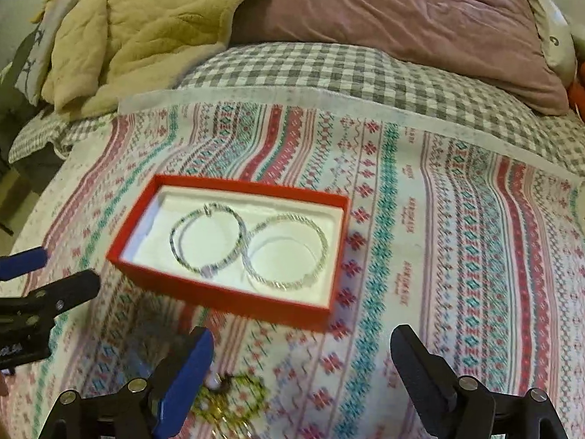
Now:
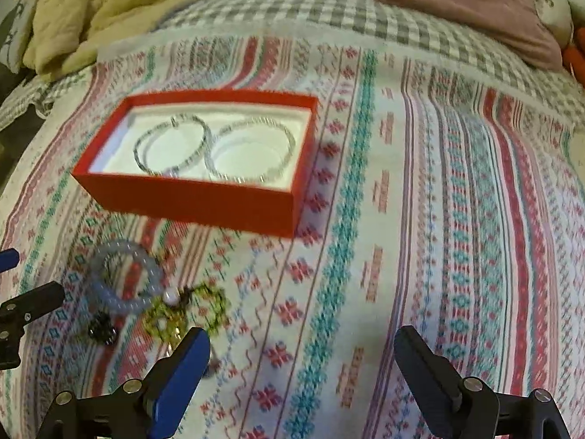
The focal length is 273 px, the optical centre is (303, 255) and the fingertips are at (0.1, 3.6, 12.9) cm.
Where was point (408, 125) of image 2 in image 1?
[428, 210]
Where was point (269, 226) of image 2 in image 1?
[303, 323]
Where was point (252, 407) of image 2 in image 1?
out of view
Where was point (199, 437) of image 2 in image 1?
out of view
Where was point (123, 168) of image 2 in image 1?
[160, 260]
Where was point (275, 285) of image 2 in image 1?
[309, 376]
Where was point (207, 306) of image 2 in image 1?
[247, 391]
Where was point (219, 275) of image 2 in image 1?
[258, 365]
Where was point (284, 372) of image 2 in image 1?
out of view
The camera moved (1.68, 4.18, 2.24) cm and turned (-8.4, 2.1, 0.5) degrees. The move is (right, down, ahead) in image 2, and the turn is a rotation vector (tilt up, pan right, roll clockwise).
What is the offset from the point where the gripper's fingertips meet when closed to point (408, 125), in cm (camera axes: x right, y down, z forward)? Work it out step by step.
Same point in image 1: (428, 210)
Lens distortion: too large to triangulate
Depth ~ 22.9 cm
Right of the camera ~ 10.2 cm
Down from the camera ~ -12.6 cm
Offset = (right, down, depth) - fingertips = (10.2, -12.6, 22.9) - (0.1, 3.6, 12.9) = (10.1, -16.2, 10.0) cm
Between the fingers? no
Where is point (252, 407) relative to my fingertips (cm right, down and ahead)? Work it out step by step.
Same point in image 1: out of view, so can't triangulate
Depth ~ 15.2 cm
Right of the camera ~ -3.2 cm
Down from the camera ~ 9.7 cm
Offset = (right, down, depth) - fingertips = (-3.2, 9.7, 15.2) - (0.1, 3.6, 12.9) = (-3.3, 6.1, 2.3) cm
Between the fingers? no
